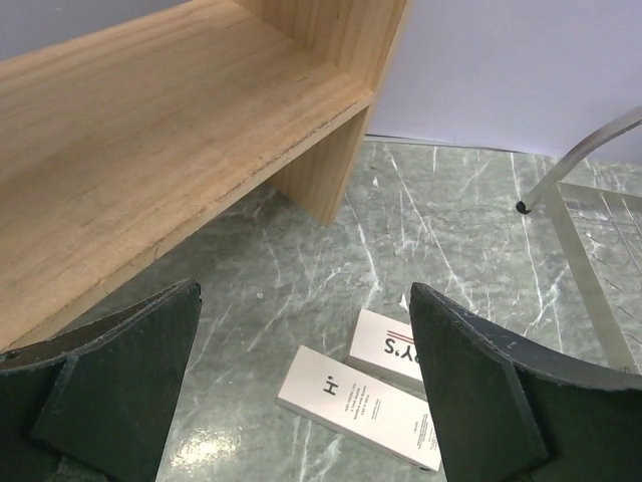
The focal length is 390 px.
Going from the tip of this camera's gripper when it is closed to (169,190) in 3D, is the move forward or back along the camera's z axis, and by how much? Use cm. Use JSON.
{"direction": "forward", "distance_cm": 10.2}

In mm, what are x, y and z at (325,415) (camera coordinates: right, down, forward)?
(6, 162, 369)

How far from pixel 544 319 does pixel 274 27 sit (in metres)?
0.481

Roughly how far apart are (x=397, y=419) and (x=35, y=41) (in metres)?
0.578

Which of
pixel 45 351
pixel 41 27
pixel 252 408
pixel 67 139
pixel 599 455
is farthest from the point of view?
pixel 41 27

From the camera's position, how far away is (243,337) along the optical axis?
42.7cm

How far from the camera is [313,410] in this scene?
0.369m

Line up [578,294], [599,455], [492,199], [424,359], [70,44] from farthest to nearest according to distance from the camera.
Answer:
[492,199]
[578,294]
[70,44]
[424,359]
[599,455]

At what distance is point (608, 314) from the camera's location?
446 millimetres

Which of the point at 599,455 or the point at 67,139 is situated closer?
the point at 599,455

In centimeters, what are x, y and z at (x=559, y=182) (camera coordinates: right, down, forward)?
(34.6, -8.8, 56.2)

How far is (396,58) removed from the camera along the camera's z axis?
1.811ft

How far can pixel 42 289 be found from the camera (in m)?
0.200

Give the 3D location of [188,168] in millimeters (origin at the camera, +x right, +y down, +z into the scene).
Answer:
(-89, -51, 264)

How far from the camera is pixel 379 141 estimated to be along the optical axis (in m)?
0.647

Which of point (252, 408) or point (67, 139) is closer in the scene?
point (67, 139)

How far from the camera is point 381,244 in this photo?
533 mm

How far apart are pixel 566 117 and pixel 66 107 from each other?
721 mm

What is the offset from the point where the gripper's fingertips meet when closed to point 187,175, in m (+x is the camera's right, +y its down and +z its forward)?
(-0.082, -0.063, 0.111)

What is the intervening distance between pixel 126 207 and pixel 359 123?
0.235 metres

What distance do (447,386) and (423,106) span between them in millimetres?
593

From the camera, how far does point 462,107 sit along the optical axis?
2.059 feet

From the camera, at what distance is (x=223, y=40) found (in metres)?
0.352

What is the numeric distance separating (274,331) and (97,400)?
1.187 feet

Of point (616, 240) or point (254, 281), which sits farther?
point (616, 240)

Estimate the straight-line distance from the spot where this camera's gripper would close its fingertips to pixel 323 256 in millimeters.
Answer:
355

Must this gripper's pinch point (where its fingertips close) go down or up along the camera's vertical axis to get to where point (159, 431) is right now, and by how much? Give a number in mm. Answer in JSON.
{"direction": "down", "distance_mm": 37}
